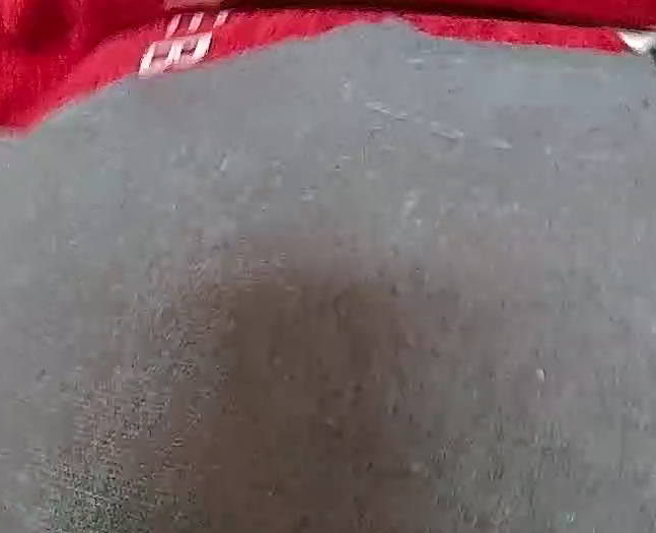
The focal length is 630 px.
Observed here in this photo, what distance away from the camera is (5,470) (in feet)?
0.388

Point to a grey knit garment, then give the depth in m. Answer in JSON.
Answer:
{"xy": [420, 326], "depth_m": 0.142}

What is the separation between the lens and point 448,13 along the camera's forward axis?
278 millimetres

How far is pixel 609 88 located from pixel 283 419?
19.0 cm

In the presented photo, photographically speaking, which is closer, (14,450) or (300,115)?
(14,450)

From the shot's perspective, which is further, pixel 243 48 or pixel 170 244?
pixel 243 48

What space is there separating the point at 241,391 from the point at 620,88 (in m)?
0.194

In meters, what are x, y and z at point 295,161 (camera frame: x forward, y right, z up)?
(0.192, -0.010, 0.032)

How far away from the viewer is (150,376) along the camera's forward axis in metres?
0.134

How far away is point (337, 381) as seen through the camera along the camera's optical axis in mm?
132

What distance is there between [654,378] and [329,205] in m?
0.097

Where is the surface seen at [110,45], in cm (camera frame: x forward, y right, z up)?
(30.7, -11.6, 12.2)

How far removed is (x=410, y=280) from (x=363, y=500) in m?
0.058

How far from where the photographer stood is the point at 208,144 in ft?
0.657

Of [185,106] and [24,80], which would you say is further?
[24,80]

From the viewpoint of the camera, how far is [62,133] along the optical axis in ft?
0.705

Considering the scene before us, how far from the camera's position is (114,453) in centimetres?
12.1

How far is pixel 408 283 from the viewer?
152mm
